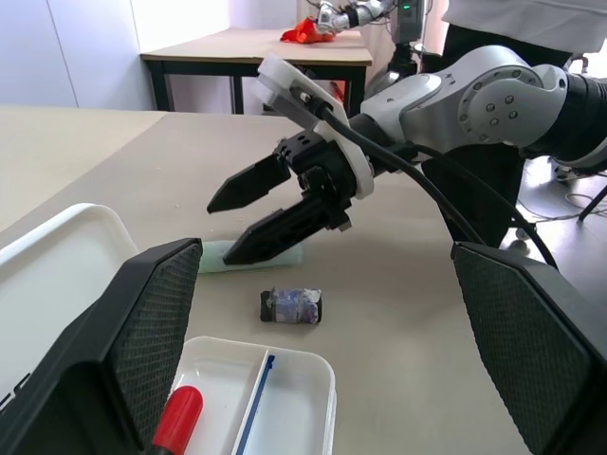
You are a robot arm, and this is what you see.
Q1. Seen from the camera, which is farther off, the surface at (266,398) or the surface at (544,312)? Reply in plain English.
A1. The surface at (266,398), I'd say.

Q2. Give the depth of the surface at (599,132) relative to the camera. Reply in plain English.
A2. About 0.247 meters from the camera.

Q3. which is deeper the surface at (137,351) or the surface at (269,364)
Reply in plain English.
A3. Probably the surface at (269,364).

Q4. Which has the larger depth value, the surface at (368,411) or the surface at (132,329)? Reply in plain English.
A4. the surface at (368,411)

